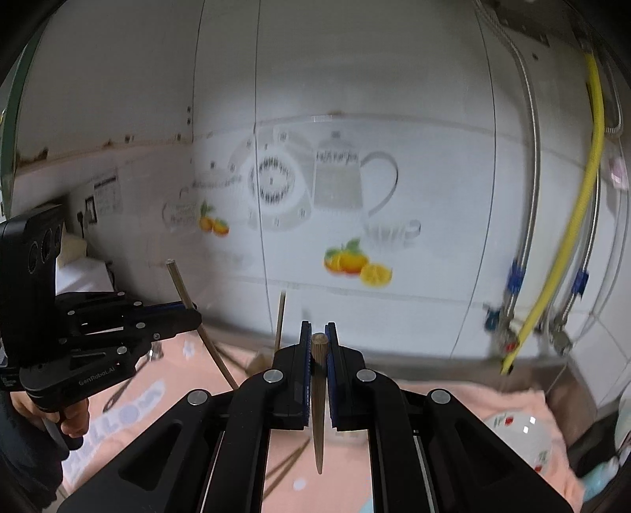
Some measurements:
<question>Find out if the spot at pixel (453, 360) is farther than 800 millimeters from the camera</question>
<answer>no</answer>
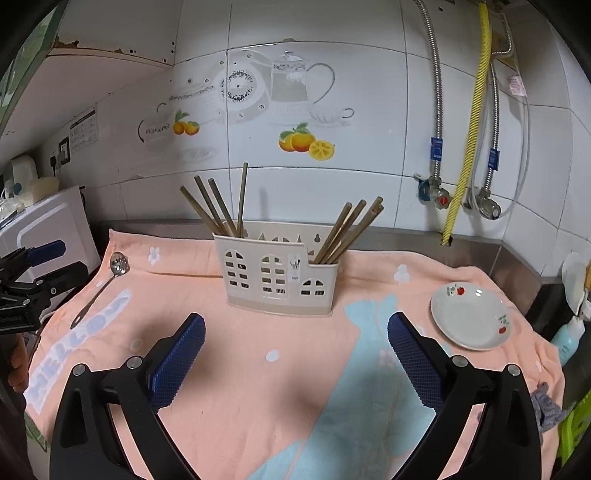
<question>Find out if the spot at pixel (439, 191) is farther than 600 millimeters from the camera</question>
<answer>no</answer>
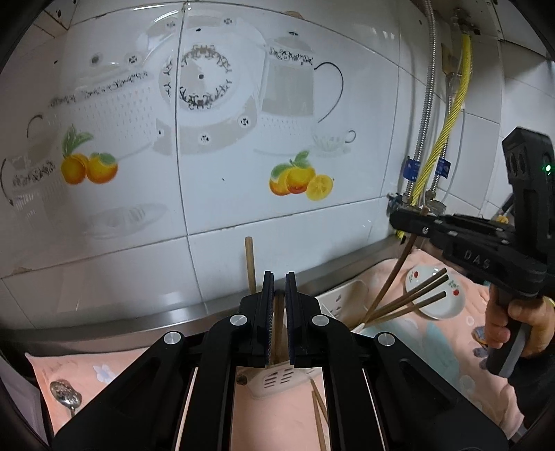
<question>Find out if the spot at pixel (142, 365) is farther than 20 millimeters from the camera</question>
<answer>yes</answer>
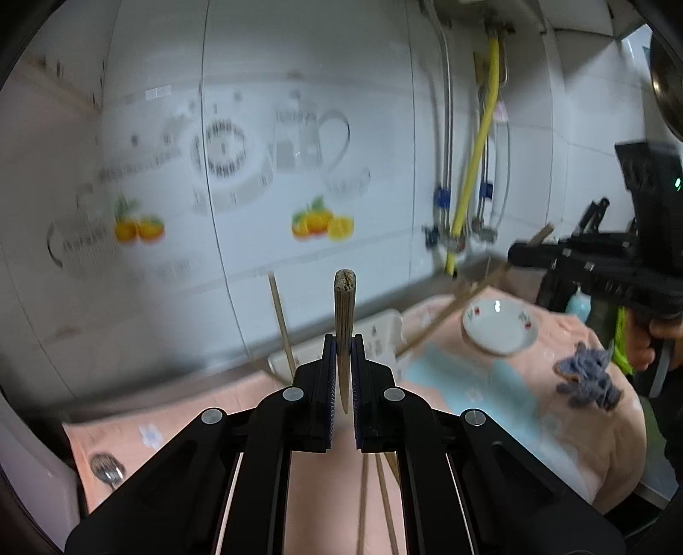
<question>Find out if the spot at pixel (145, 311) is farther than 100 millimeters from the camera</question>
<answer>yes</answer>
